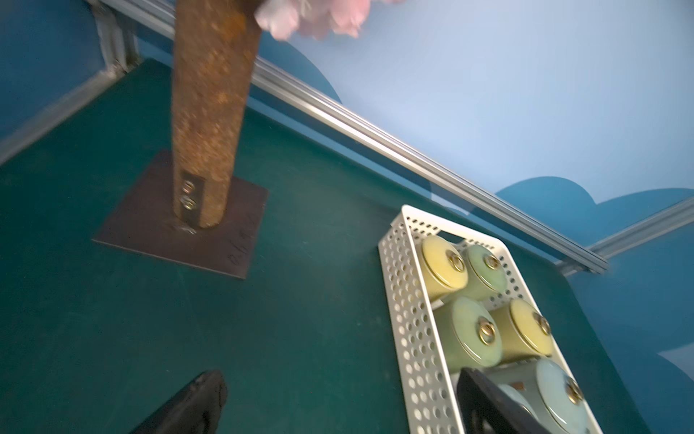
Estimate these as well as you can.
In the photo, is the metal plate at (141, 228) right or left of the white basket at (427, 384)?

left

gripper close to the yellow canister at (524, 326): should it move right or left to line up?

right

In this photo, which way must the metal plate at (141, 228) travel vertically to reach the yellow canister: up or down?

down

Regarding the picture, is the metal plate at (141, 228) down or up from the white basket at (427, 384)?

up

